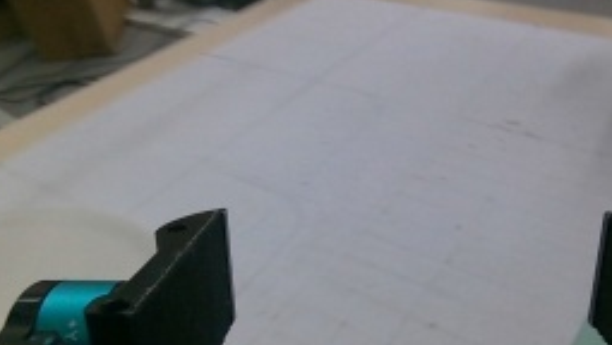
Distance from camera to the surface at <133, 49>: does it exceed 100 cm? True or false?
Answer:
True
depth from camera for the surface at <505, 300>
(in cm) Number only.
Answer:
23.2
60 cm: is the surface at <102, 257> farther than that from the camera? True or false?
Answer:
False
